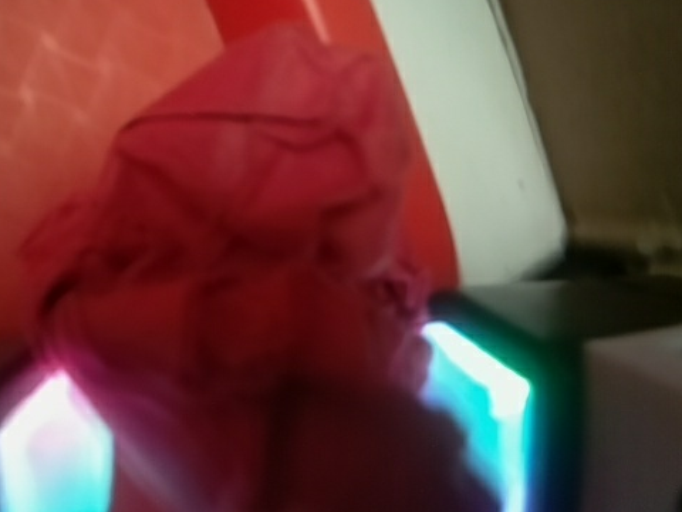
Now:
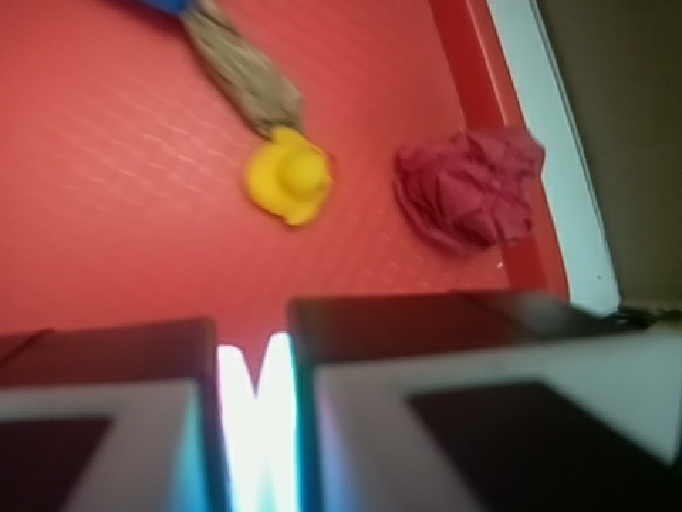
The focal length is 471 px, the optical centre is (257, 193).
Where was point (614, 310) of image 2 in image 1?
[558, 246]
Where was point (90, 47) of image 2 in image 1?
out of view
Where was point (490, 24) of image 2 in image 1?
out of view
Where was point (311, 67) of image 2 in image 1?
out of view
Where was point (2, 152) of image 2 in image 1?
out of view
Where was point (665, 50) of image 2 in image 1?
out of view
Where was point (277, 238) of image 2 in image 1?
out of view
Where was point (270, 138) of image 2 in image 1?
out of view
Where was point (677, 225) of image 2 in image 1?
out of view
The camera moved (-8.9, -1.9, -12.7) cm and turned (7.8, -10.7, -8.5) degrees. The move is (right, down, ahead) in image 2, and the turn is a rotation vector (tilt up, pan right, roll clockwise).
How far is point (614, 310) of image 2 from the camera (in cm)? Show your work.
Match in image 1: (558, 246)
Lens distortion: too large to triangulate
Estimated depth: about 21.7 cm
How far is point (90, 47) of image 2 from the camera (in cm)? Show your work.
Match in image 1: out of view, so can't triangulate
Estimated depth: about 18.1 cm
